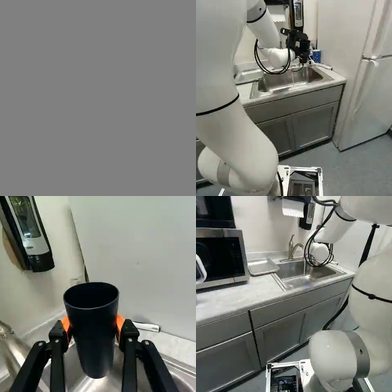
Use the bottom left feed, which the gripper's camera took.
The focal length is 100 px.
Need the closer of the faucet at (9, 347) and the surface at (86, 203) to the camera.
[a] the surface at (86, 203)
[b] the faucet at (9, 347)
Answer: b
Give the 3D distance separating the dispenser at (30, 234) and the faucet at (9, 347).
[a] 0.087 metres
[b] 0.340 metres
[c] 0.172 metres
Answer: b
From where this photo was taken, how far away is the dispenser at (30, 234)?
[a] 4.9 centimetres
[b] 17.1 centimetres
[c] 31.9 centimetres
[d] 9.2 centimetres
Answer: c
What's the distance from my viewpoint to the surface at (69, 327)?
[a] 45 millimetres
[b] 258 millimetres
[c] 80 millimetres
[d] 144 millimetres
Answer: d
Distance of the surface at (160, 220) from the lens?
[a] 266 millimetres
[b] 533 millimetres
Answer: a
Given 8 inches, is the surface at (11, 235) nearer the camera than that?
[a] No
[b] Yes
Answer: a
